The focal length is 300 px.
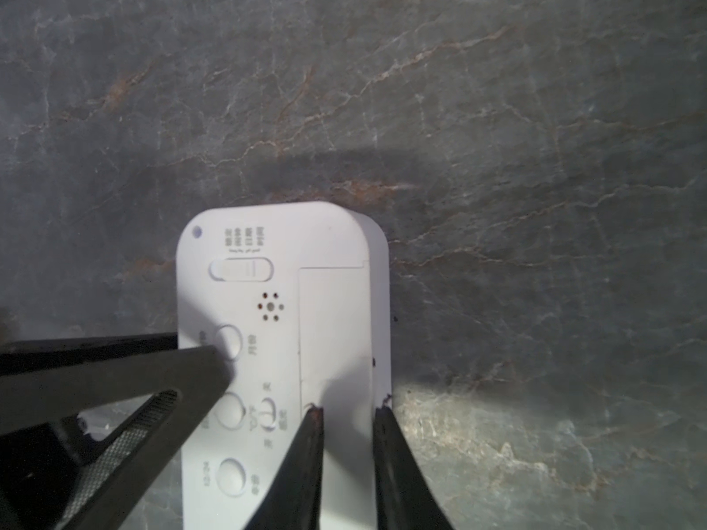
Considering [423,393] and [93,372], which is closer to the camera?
[93,372]

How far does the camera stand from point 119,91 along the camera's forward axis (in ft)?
0.567

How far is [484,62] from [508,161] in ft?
0.133

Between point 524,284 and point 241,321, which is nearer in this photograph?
point 241,321

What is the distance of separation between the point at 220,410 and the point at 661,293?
167 mm

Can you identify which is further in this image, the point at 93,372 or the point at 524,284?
the point at 524,284

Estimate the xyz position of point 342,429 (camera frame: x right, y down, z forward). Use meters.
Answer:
(-0.004, 0.047, 0.093)

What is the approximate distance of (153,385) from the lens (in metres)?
0.085

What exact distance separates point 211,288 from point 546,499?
15.5 centimetres

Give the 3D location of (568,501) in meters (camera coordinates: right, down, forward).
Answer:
(0.087, 0.089, 0.125)

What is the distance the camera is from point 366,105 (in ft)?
0.453

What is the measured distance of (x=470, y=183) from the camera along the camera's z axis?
12.9cm

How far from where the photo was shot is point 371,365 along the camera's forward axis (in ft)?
0.297

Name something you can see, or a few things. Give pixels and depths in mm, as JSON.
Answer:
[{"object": "buttons", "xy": [229, 341], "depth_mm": 104}, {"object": "slide switch", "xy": [241, 270], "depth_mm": 101}]

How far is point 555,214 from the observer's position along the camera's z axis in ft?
0.400

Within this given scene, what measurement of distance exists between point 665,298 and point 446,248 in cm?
8.0

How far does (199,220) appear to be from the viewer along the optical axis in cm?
10.6

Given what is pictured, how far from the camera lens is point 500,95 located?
4.91 inches
